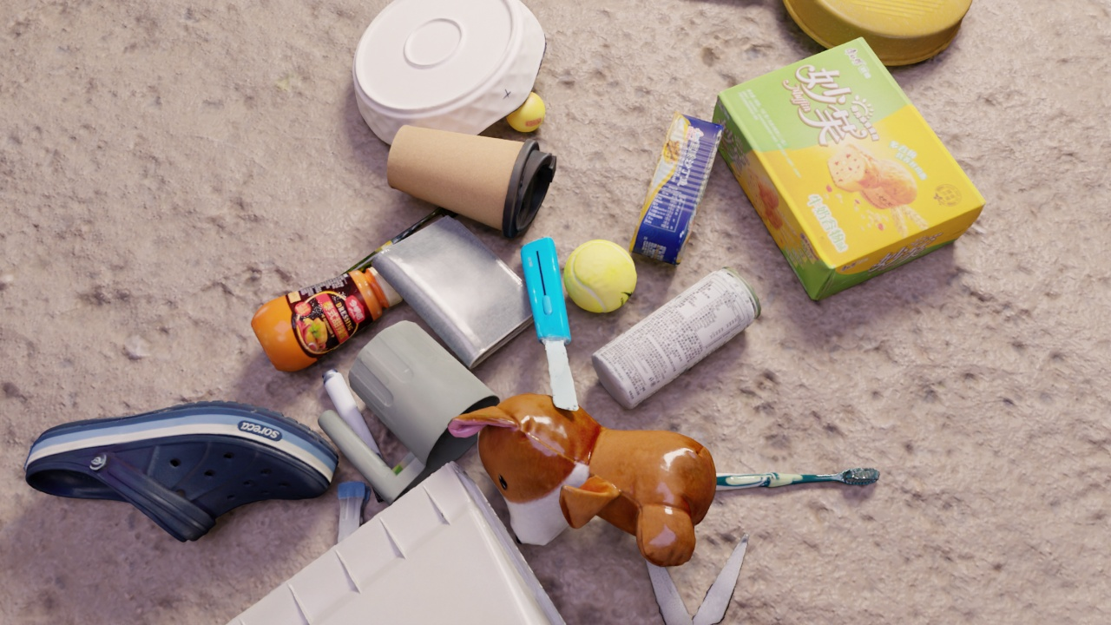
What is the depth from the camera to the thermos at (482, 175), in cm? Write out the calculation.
Edge pixels: (395, 134), (544, 199)
True size across the view ≈ 15.1 cm
Size in pixels = sqrt((544 - 395)^2 + (199 - 134)^2) = 163 px
Focal length ≈ 800 px
Depth = focal length * true size / size in pixels = 800 * 15.1 / 163 = 74.1 cm
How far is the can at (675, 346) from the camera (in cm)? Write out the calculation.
Edge pixels: (603, 387), (749, 286)
True size across the view ≈ 15.3 cm
Size in pixels = sqrt((749 - 603)^2 + (387 - 286)^2) = 178 px
Depth = focal length * true size / size in pixels = 800 * 15.3 / 178 = 68.8 cm
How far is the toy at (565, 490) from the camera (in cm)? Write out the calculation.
Edge pixels: (448, 426), (712, 502)
True size across the view ≈ 21.1 cm
Size in pixels = sqrt((712 - 448)^2 + (502 - 426)^2) = 275 px
Depth = focal length * true size / size in pixels = 800 * 21.1 / 275 = 61.4 cm
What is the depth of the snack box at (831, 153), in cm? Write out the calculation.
Edge pixels: (783, 67), (906, 263)
True size across the view ≈ 21.5 cm
Size in pixels = sqrt((906 - 783)^2 + (263 - 67)^2) = 231 px
Depth = focal length * true size / size in pixels = 800 * 21.5 / 231 = 74.5 cm
